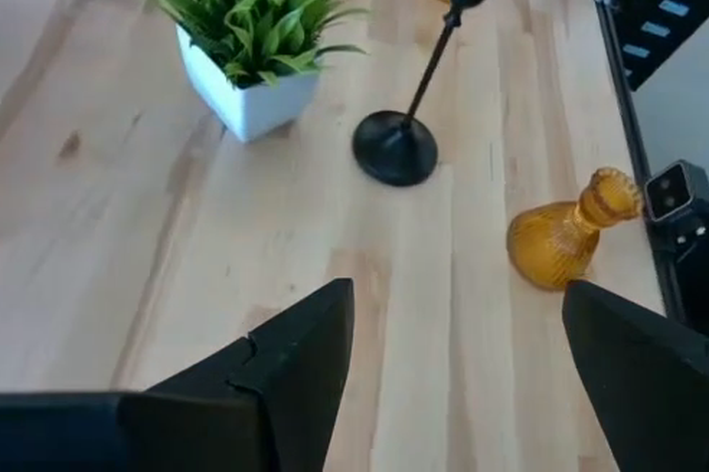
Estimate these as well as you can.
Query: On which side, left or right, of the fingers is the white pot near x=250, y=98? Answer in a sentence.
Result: With the gripper as reference, the white pot near x=250, y=98 sits to the left.
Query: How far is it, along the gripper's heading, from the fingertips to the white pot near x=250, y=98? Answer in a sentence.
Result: The along-axis distance from the fingertips to the white pot near x=250, y=98 works out to 19.2 cm.
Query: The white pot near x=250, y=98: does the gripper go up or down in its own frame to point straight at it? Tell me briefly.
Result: Move up.
